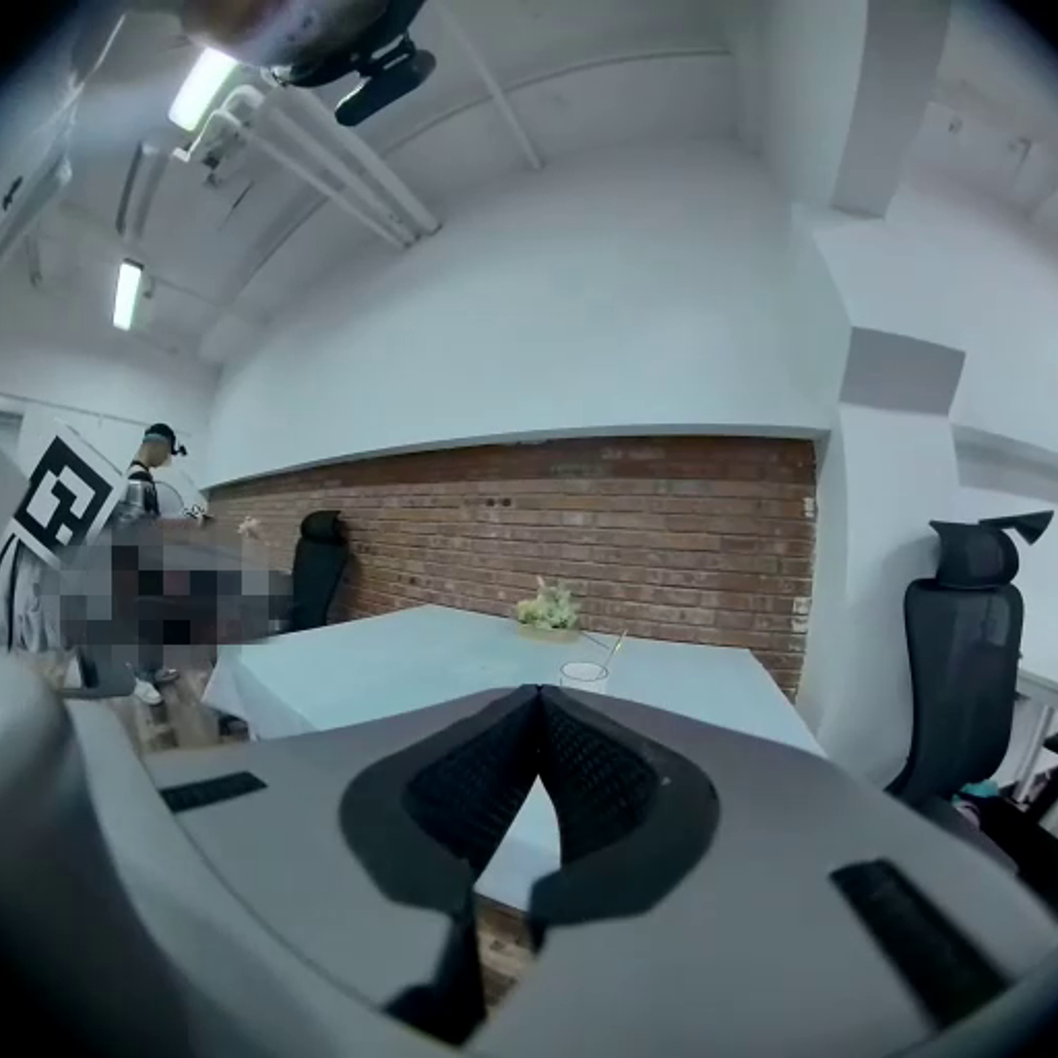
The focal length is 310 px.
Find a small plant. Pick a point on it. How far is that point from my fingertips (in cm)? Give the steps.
Where the fingertips would meet: at (528, 678), depth ≈ 10.7 cm
Small plant: at (548, 608), depth ≈ 92.7 cm
Forward = object depth - fingertip depth = 92.7 - 10.7 = 82.0 cm
Right of the fingertips ≈ 0.8 cm
Down from the fingertips ≈ 17.8 cm
Distance = √(forward² + right² + down²) = √(82.0² + 0.8² + 17.8²) = 83.9 cm
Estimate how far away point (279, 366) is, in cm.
180.3
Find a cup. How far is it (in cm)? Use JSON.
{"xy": [581, 674], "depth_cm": 47.2}
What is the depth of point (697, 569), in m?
0.92
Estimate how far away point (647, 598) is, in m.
0.97
